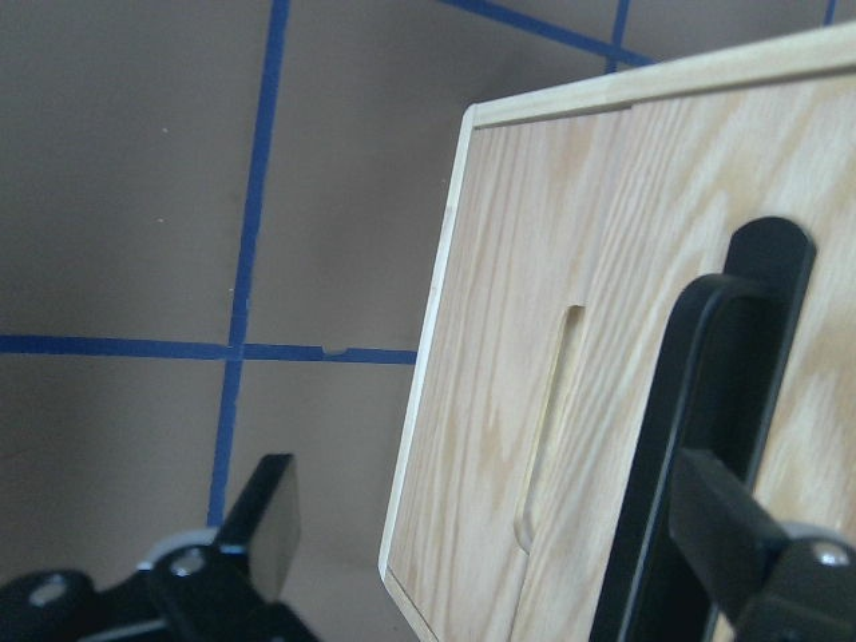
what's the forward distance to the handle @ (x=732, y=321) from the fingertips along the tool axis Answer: Only counting the approach direction, the handle @ (x=732, y=321) is forward of the fingertip plane by 4.5 centimetres.
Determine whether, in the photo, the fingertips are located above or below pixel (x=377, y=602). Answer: In the photo, the fingertips are above pixel (x=377, y=602).
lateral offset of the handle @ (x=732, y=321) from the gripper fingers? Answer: Measured sideways from the fingers, the position of the handle @ (x=732, y=321) is 7.9 centimetres right.
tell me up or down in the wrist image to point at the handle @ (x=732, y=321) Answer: In the camera picture, the jaws need to travel toward the handle @ (x=732, y=321) by going up.
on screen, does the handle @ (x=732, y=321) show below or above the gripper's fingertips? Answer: In the picture, the handle @ (x=732, y=321) is above the gripper's fingertips.
